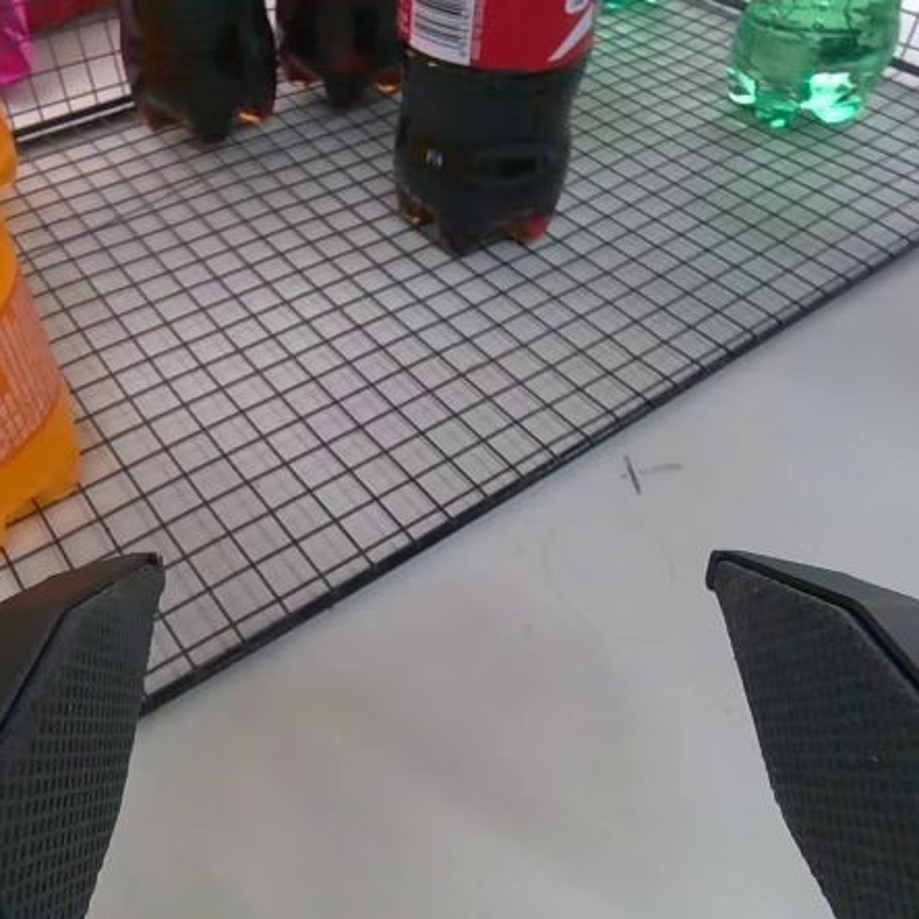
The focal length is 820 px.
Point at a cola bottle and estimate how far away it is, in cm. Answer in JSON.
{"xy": [199, 56], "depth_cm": 29.9}
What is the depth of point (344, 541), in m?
0.213
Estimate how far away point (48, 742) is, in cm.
7.0
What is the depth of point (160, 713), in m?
0.184
